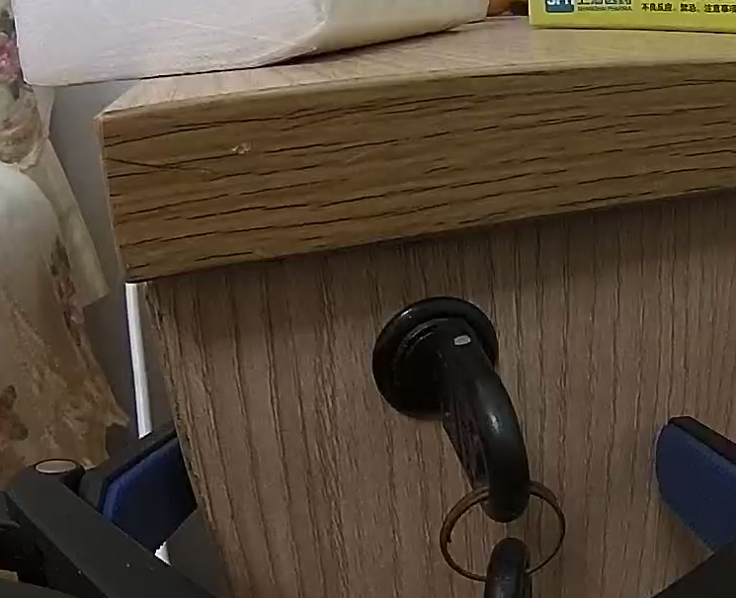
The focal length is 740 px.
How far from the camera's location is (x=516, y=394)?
13.4cm

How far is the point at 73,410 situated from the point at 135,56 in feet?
0.66

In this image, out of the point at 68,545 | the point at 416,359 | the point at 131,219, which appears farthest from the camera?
the point at 416,359

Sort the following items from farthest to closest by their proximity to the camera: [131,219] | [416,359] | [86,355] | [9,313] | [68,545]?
1. [86,355]
2. [9,313]
3. [416,359]
4. [131,219]
5. [68,545]

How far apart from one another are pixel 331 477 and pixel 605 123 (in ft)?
0.26

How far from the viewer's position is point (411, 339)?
0.401ft

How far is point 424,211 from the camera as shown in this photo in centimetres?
10.8

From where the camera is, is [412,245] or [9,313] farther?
[9,313]

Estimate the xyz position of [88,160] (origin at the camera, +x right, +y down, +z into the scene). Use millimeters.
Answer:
(-199, -94, 488)

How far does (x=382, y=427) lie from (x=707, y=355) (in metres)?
0.07

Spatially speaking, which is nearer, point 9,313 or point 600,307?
point 600,307

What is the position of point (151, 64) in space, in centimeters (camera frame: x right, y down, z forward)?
(-4.7, -4.8, 14.6)

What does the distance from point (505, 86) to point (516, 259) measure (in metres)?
0.03

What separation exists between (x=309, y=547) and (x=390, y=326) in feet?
0.16

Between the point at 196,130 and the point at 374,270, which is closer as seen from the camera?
the point at 196,130

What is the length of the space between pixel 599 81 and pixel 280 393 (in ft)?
0.24

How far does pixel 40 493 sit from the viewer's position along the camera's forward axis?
9.0 centimetres

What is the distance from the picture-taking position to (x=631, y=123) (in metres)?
0.11

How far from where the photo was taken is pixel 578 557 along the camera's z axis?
15.5 centimetres

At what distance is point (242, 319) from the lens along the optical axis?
0.385 feet

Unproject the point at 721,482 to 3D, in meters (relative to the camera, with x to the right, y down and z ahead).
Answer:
(0.058, 0.032, 0.110)

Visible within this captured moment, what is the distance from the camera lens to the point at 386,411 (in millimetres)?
129

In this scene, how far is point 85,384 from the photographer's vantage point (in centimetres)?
32.8
